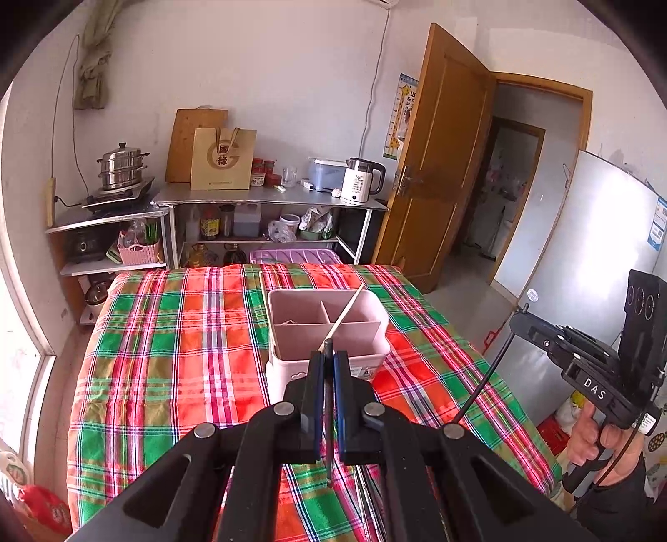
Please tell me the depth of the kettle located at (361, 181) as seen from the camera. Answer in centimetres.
Somewhere near 120.4 centimetres.

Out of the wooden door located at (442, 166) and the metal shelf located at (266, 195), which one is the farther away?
The wooden door is further.

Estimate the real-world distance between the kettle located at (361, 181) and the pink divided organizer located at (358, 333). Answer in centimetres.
106.8 centimetres

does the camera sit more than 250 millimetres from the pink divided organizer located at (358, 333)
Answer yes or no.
yes

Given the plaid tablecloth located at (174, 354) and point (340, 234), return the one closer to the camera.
That would be the plaid tablecloth located at (174, 354).

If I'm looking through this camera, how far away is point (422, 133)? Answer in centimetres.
About 115.8 centimetres.

